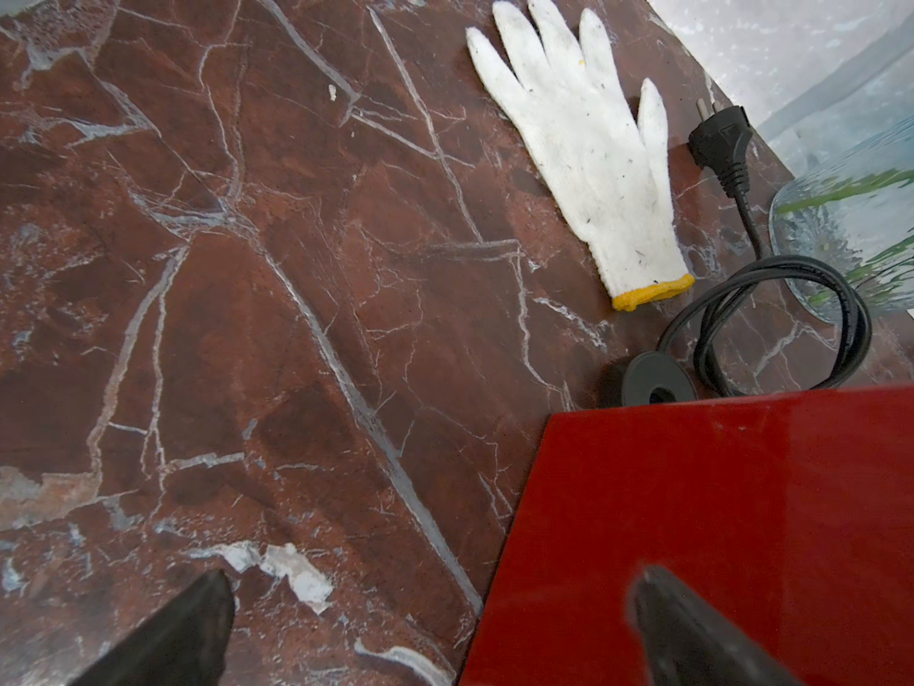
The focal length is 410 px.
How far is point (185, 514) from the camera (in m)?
0.15
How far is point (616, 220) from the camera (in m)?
0.26
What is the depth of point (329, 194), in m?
0.20
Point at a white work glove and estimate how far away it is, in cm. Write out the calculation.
Position in the image: (601, 161)
Endpoints: (539, 34), (688, 287)
Apparent size = √((688 − 539)² + (287 − 34)²) = 294 px
Actual size ≈ 18.9 cm
Depth = focal length × actual size ÷ apparent size = 410 × 18.9 ÷ 294 = 26.4 cm
